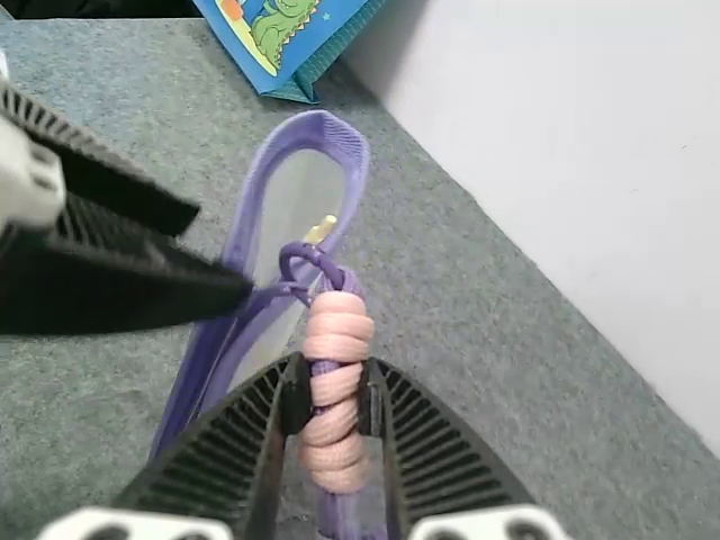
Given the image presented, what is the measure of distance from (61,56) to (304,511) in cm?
49.2

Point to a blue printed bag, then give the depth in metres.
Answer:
[282,34], 0.552 metres

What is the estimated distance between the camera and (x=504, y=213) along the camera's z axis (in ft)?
1.833

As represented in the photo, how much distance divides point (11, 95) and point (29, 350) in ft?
0.805

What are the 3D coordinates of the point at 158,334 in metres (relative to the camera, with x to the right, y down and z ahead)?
(-0.150, 0.045, 0.357)

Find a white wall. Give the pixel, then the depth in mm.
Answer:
(540, 147), 507 mm

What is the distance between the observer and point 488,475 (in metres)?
0.083

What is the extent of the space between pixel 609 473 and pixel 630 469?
23 millimetres

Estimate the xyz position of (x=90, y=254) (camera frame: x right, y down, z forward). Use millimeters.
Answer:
(-59, -3, 107)

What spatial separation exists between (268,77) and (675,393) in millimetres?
515

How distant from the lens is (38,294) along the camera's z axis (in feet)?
0.323

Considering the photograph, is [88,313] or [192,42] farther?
[192,42]

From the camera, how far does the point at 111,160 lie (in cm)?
15.0

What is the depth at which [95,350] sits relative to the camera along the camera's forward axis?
336 millimetres

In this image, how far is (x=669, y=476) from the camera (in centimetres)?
42.7

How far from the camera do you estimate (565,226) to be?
511mm

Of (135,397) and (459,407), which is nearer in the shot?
(135,397)

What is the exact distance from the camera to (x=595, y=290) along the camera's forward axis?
0.506m

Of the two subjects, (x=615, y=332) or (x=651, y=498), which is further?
(x=615, y=332)
